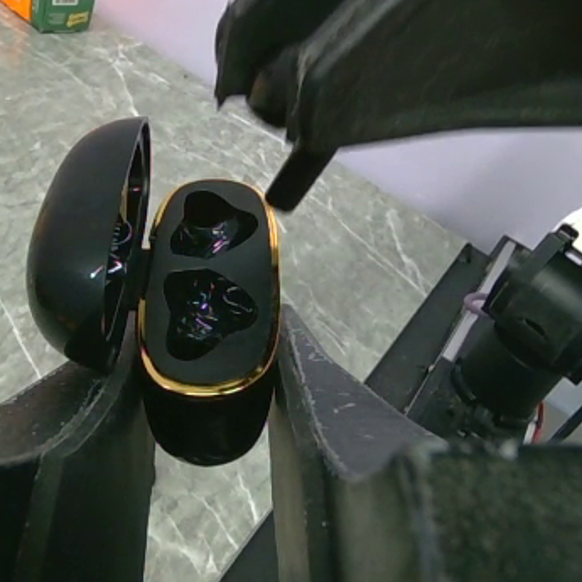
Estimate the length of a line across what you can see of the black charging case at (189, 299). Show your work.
Real size ≈ 4.6 cm
Edges: (55, 176), (272, 376)
Size in pixels = √((272 - 55)² + (376 - 176)²) = 295 px
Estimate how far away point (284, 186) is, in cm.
11.1
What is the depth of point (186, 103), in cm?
77.2
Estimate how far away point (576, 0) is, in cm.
10.2
